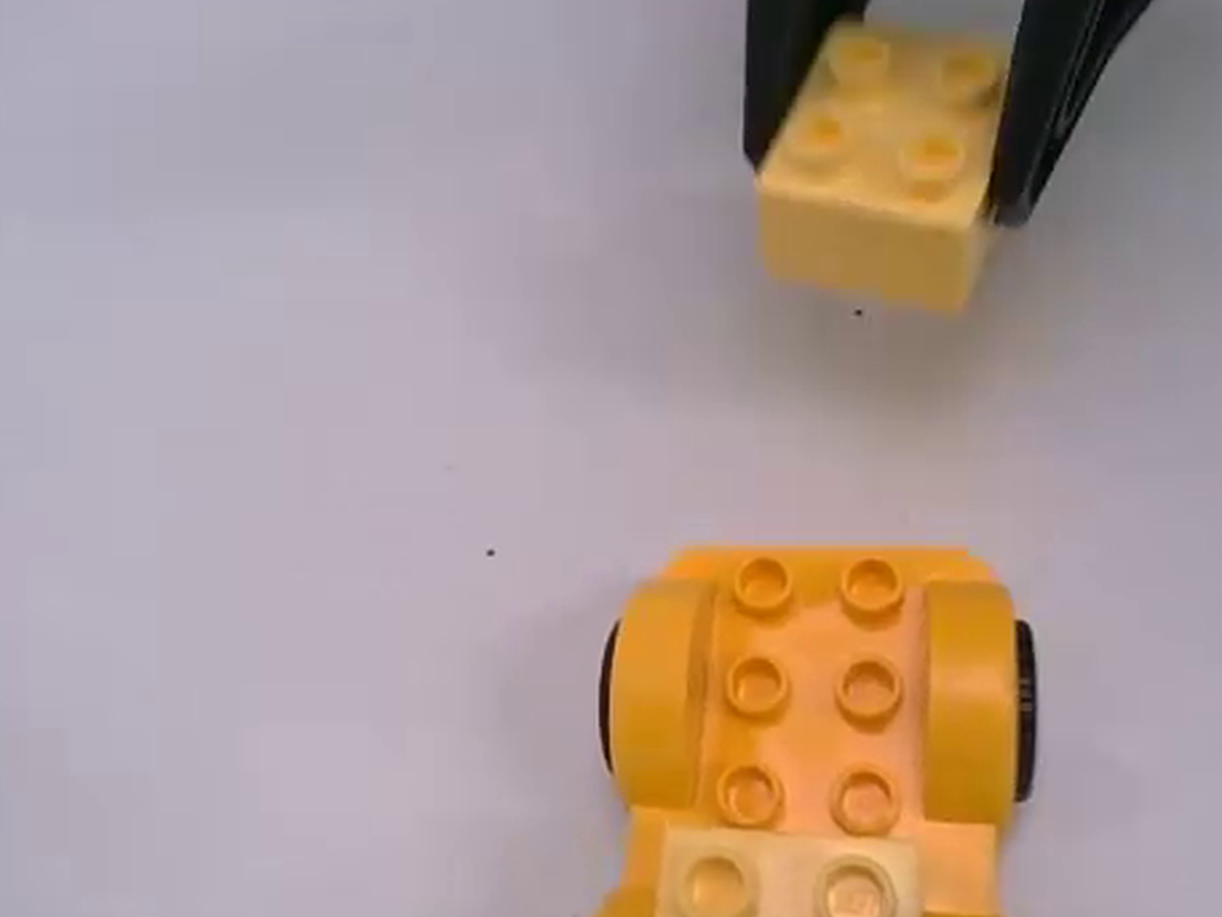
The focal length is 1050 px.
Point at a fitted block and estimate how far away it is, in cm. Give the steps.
Position in the image: (873, 177)
Edge pixels: (856, 293), (907, 33)
Size in pixels = √((907 - 856)² + (293 - 33)²) = 265 px
Real size ≈ 3.9 cm
Distance = focal length × real size / size in pixels = 1050 × 3.9 / 265 = 15.5 cm
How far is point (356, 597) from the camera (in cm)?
19.6
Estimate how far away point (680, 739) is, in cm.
14.3
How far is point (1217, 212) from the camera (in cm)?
19.5
